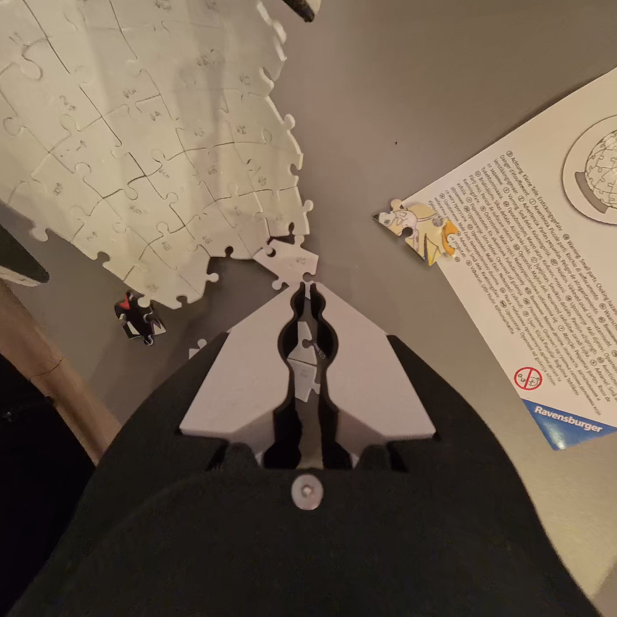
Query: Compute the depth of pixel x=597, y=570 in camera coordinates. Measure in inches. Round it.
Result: 5 inches
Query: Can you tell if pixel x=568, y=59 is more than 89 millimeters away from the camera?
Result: Yes
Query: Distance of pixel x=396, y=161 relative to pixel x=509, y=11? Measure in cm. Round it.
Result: 8 centimeters
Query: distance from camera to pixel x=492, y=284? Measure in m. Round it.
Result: 0.14 meters
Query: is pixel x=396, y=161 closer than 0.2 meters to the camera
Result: Yes
